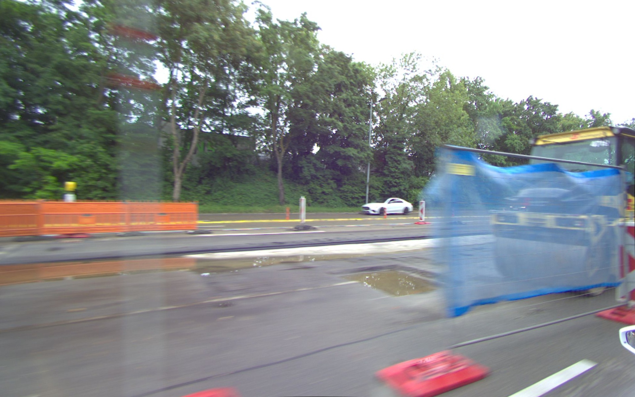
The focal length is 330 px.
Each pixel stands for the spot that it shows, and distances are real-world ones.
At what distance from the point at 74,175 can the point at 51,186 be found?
4.57 ft

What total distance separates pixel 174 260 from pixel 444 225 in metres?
10.3

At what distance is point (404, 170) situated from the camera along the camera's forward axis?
106ft

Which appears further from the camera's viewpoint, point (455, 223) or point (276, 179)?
point (276, 179)

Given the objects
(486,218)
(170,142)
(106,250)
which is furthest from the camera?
(170,142)

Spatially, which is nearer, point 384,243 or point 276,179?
point 384,243

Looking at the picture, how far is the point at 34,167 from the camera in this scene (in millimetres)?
18253

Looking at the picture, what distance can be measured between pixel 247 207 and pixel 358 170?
16546 millimetres

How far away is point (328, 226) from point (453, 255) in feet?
37.0

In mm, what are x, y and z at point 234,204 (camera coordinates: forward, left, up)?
(23831, 6212, -249)

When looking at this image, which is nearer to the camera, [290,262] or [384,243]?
[384,243]

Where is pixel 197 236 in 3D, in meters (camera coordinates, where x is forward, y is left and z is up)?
(10.27, 3.84, -1.08)

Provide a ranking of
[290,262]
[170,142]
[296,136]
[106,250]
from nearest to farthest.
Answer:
[106,250], [170,142], [290,262], [296,136]

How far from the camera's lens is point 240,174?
88.3 feet

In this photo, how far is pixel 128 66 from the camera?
62.3 inches

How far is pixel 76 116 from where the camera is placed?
69.3 ft

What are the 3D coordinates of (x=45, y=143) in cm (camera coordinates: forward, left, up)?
(1977, 1664, 332)

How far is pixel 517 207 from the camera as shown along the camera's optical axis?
3.68 m

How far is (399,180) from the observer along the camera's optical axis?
31454 mm

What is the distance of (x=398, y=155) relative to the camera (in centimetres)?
3145

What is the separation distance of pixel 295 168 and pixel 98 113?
15.7m

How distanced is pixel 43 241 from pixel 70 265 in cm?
128

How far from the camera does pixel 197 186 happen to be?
76.8 ft
